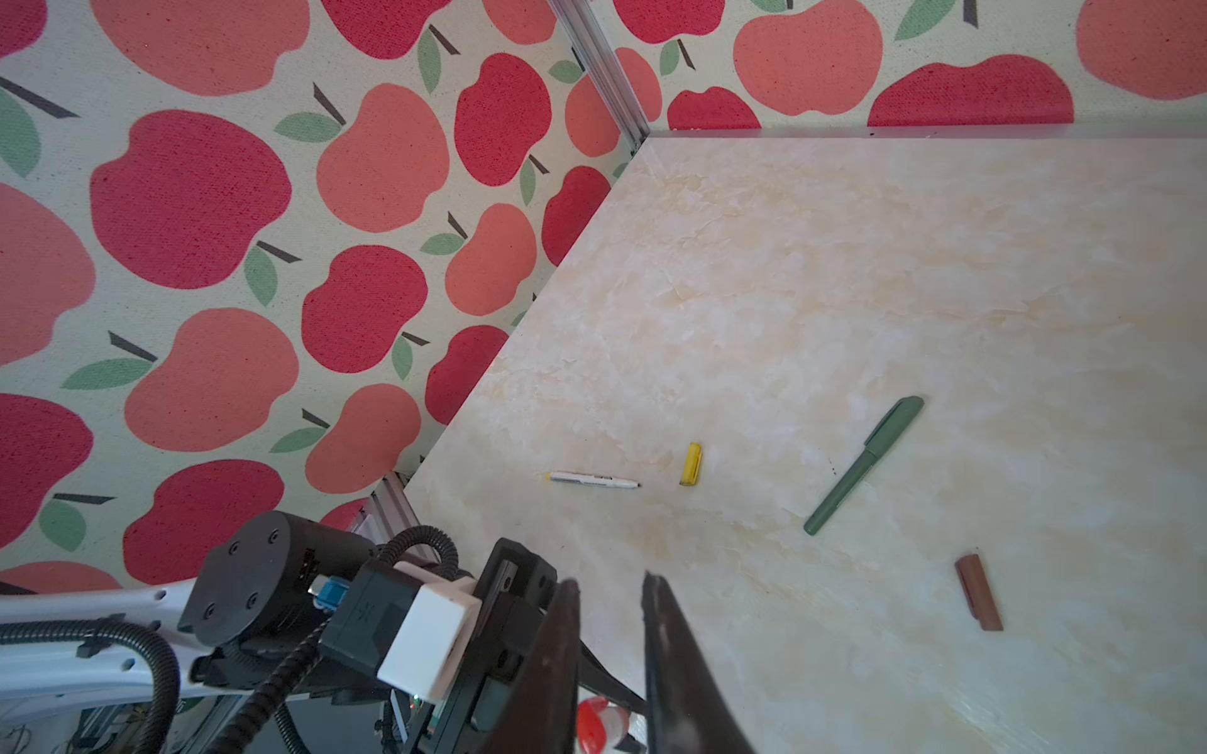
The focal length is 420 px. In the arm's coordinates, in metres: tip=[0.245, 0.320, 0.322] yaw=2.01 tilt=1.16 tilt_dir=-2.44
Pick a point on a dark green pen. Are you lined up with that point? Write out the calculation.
Dark green pen: pixel (903, 412)
Spot straight below the gripper: (824, 664)
Gap right in the image ≈ 0.107 m
Gap up in the image ≈ 0.162 m
Image right, in the arm's axes = (cos(yaw), sin(yaw)) = (cos(2.01), sin(2.01)) = (-0.425, 0.905)
Image up, in the arm's axes = (-sin(yaw), cos(yaw)) = (-0.905, -0.425)
Move = gap right × image right + gap up × image up = 0.107 × (-0.425, 0.905) + 0.162 × (-0.905, -0.425) = (-0.192, 0.028) m
Target = tip + move = (0.245, 0.320) + (-0.192, 0.028) = (0.053, 0.348) m
Distance to move = √((-0.192)² + 0.028²) = 0.194 m
Lined up (within 0.02 m)? 0.194 ≥ 0.02, so no
